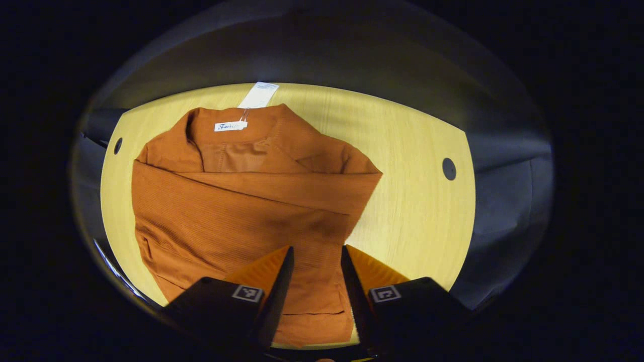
Question: Work out how far the spot at pixel <412, 223> is from the camera's viewpoint.
(a) 134 mm
(b) 241 mm
Answer: b

Question: Where along the depth axis is the table seen at <412, 211>, counting from the camera?
(a) 242 mm
(b) 132 mm
Answer: a

Question: Distance of the spot at pixel <408, 242> from the lens?
(a) 63 mm
(b) 237 mm
(c) 122 mm
(d) 459 mm
Answer: b

Question: distance from the spot at pixel <412, 223> to the table seen at <412, 211>?
(a) 2 mm
(b) 11 mm
(c) 5 mm
(d) 25 mm
Answer: d

Question: How far back from the lens is the spot at pixel <193, 190>?
(a) 824 mm
(b) 194 mm
(c) 509 mm
(d) 314 mm
Answer: b

Question: Measure how far the spot at pixel <408, 242> and the spot at pixel <193, 190> are from each other.
(a) 752 mm
(b) 1522 mm
(c) 3080 mm
(d) 372 mm
Answer: d

